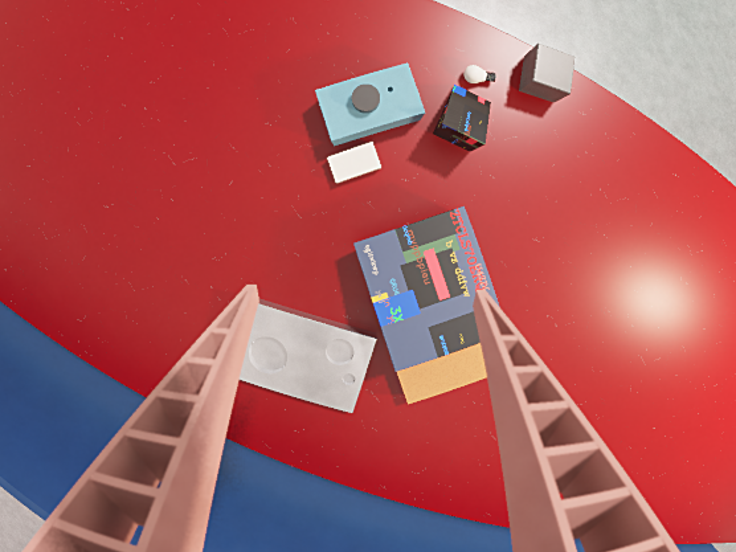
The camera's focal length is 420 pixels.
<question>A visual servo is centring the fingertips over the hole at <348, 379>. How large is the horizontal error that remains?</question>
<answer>approximately 17.2 centimetres</answer>
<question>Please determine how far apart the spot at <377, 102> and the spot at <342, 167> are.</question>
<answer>approximately 8.2 centimetres</answer>
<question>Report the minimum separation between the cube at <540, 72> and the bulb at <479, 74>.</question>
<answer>approximately 3.3 centimetres</answer>
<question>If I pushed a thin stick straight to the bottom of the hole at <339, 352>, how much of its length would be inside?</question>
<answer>approximately 0.9 centimetres</answer>
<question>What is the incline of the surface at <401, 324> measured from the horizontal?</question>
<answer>approximately 14°</answer>
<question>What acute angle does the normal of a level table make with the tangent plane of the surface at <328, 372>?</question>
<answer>approximately 90°</answer>
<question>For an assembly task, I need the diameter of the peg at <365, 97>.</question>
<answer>approximately 2.9 centimetres</answer>
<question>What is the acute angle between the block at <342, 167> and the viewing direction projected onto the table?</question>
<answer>approximately 70°</answer>
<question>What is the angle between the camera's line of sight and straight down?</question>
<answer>approximately 10°</answer>
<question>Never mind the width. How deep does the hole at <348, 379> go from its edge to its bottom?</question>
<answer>approximately 0.7 centimetres</answer>
